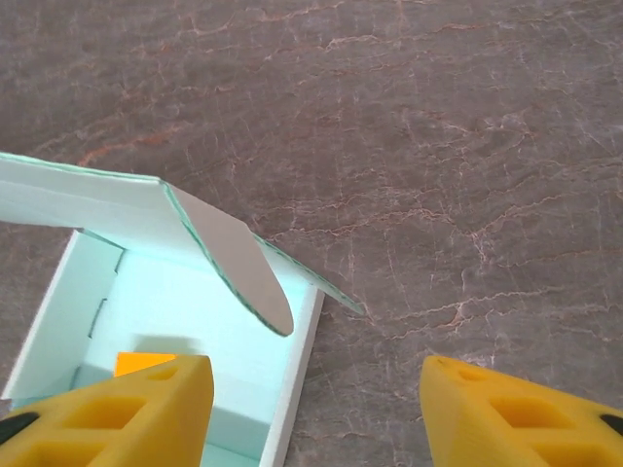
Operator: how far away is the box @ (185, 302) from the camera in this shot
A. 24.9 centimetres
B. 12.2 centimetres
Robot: A
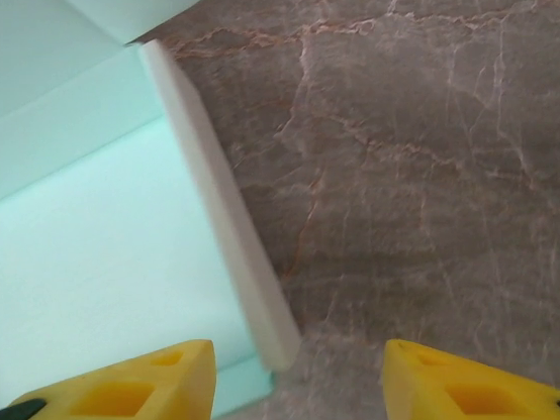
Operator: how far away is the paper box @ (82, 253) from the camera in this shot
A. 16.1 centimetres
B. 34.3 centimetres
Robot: A
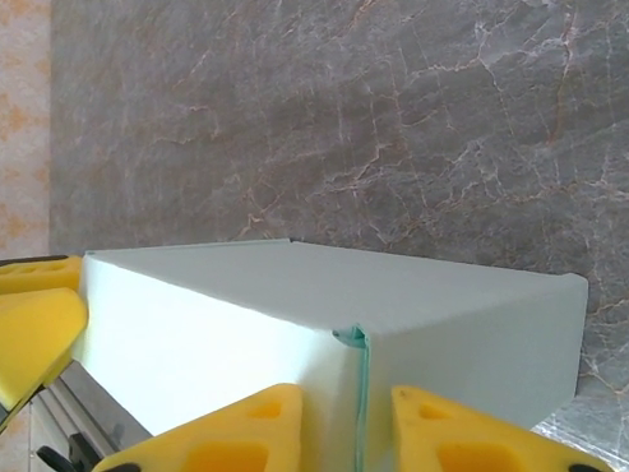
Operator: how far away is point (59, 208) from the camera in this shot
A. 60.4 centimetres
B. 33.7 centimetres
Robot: A
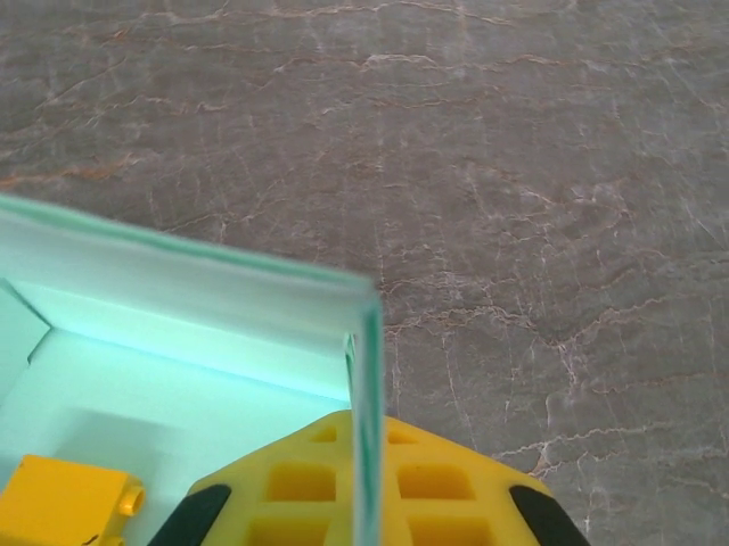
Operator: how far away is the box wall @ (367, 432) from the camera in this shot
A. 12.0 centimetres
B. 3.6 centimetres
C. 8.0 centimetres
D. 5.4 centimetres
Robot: C
